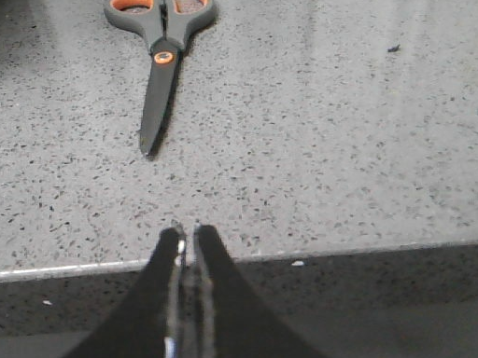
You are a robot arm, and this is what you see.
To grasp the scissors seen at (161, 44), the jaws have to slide left.
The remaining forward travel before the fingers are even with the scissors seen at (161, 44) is 183 millimeters.
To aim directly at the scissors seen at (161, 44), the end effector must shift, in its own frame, up.
